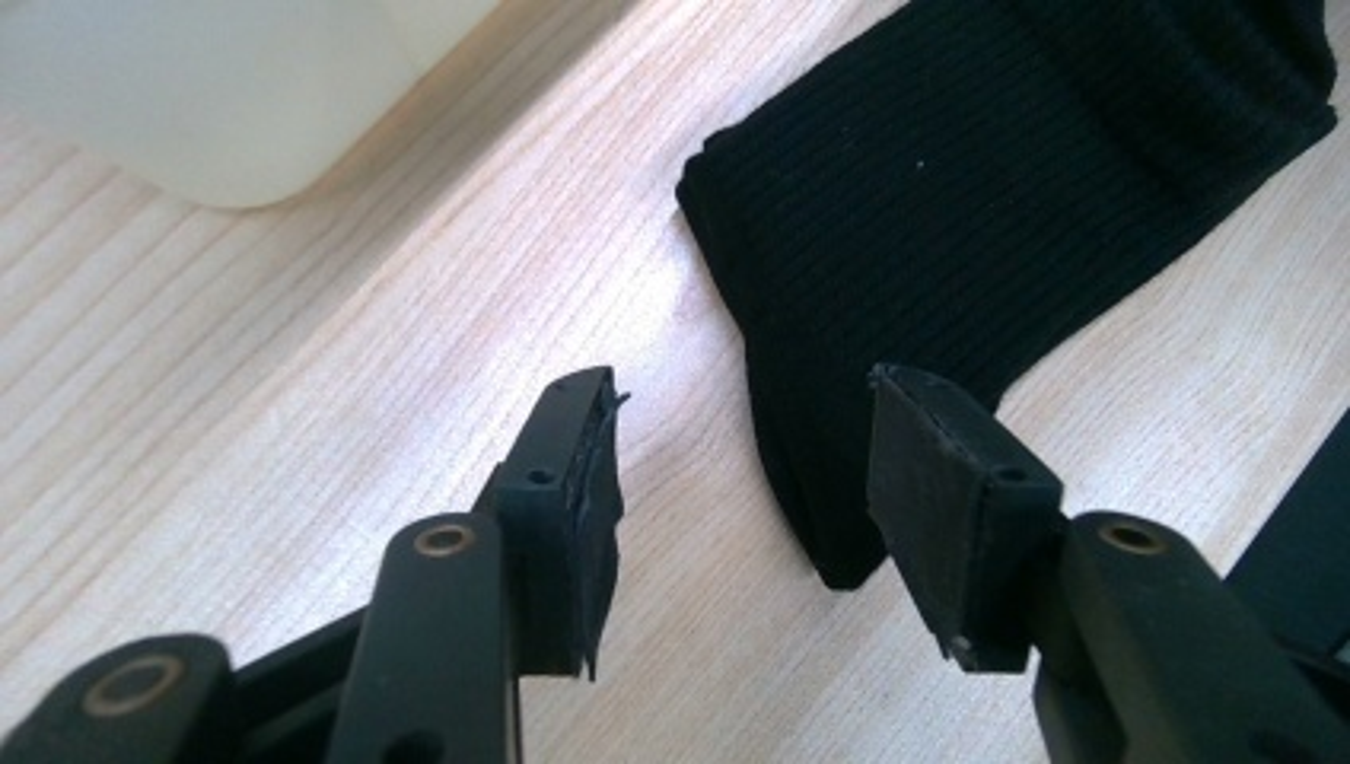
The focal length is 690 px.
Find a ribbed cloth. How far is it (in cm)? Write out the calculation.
Position in the image: (1010, 151)
Endpoints: (841, 53), (1093, 314)
Apparent span = sqrt((1093 - 841)^2 + (314 - 53)^2) = 363 px
Real span ≈ 8.3 cm
Distance from the camera = focal length * real span / apparent span = 690 * 8.3 / 363 = 15.8 cm
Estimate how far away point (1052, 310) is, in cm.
15.5
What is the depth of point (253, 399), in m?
0.152
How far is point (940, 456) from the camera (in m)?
0.081
